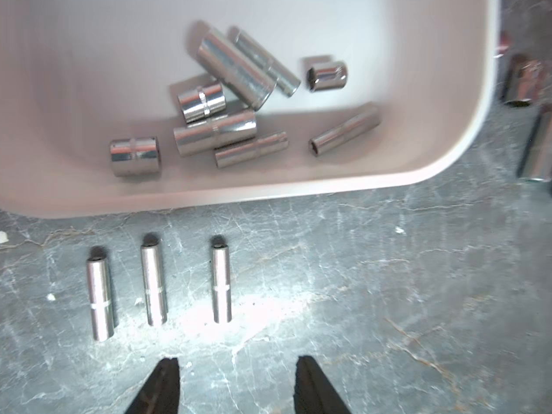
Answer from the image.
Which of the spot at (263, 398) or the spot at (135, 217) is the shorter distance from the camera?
spot at (135, 217)
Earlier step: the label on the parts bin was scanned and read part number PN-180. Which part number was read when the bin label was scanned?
The part number read from the bin label was PN-180.
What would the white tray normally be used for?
Holding or sorting small items
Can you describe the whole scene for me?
A white tray holding several shiny metal cylinders sits on a grey, marbled surface. Three slim metal cylinders are lined up outside the tray, and a few more objects are partly visible at the right edge. Two dark gripper tips show at the bottom of the picture.
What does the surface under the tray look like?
It is a grey, stone-like surface with pale, vein-like markings.
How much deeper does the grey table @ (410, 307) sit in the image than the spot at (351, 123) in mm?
41
